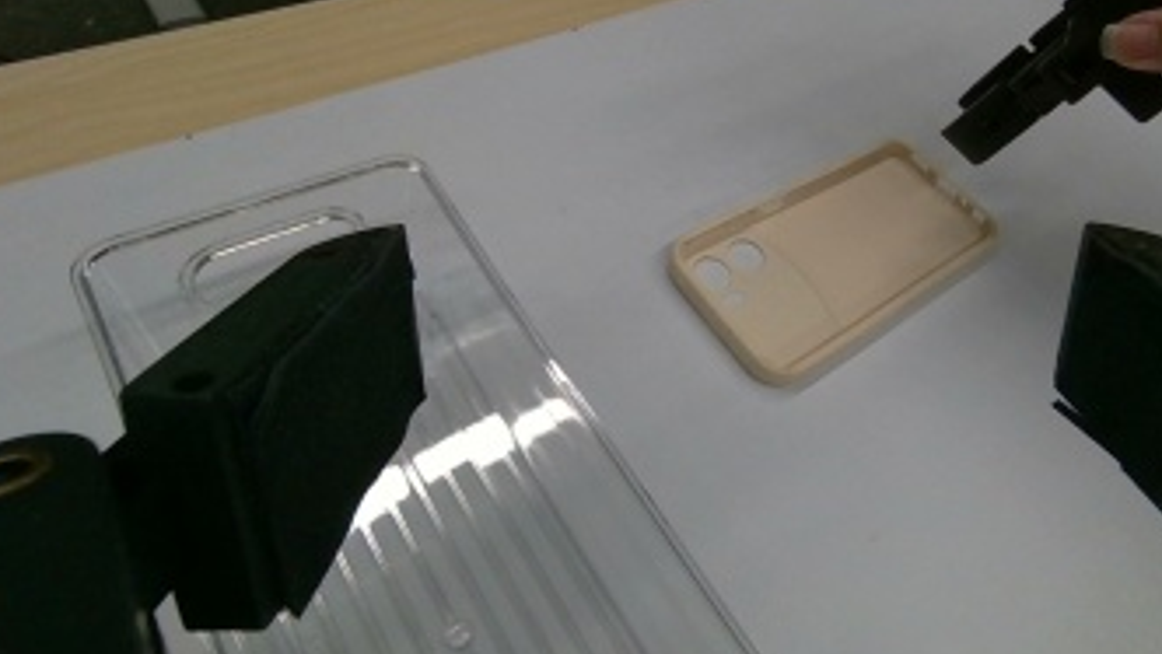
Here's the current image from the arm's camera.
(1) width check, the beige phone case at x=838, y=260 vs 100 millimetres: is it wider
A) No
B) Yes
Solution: A) No
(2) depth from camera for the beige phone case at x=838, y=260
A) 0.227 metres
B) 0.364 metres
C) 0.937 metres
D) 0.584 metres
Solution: B) 0.364 metres
